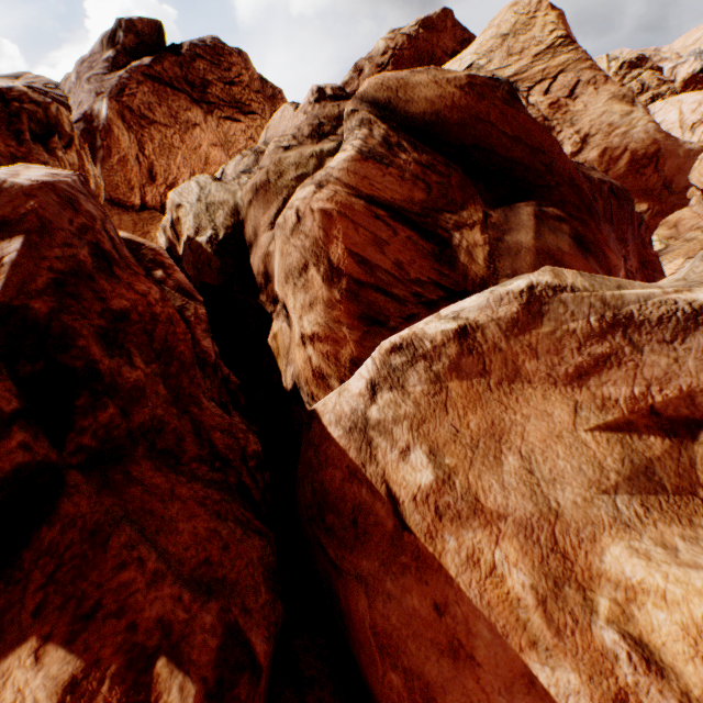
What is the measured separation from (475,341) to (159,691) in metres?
4.02

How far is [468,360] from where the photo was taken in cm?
418

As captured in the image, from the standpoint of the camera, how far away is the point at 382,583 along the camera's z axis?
388 centimetres

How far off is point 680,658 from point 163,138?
110 feet

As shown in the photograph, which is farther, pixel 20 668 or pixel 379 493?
pixel 379 493

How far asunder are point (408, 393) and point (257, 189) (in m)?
8.73

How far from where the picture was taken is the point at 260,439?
8.46m

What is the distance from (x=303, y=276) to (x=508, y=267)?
14.3ft

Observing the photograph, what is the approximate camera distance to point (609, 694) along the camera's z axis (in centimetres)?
310

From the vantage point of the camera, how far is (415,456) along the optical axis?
401 centimetres

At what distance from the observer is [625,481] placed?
3529 millimetres

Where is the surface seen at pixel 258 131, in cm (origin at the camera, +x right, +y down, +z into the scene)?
(-805, -1909, 3047)

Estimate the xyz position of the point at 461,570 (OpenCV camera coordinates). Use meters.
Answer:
(1.16, 2.30, 3.69)

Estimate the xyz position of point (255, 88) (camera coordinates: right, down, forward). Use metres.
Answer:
(-8.83, -24.16, 32.28)

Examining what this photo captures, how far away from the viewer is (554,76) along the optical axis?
31281 mm

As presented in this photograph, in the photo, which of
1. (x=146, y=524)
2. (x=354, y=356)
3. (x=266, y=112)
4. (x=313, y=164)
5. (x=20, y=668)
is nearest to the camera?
(x=20, y=668)

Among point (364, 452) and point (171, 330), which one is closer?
point (364, 452)

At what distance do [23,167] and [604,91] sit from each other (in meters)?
41.3

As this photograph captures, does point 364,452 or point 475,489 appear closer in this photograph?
point 475,489

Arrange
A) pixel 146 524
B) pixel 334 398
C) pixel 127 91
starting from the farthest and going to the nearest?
pixel 127 91
pixel 334 398
pixel 146 524

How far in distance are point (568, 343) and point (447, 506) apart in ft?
7.21

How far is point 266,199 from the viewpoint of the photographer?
10.1 metres

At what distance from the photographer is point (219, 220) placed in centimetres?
1111
